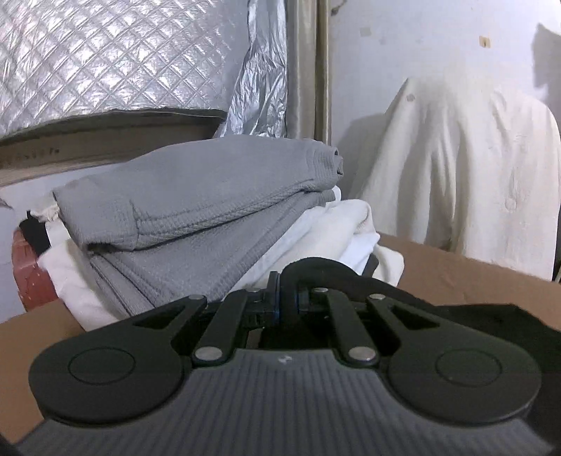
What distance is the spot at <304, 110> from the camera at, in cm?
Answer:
Approximately 111.5 cm.
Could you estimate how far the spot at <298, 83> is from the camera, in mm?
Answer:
About 1052 mm from the camera.
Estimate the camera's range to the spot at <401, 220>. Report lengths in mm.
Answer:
911 mm from the camera.
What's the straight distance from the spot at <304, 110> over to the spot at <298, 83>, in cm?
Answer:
Roughly 13.1 cm in a straight line.
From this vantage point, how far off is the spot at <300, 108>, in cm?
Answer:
Somewhere near 109.4 cm.
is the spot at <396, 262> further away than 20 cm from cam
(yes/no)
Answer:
Yes
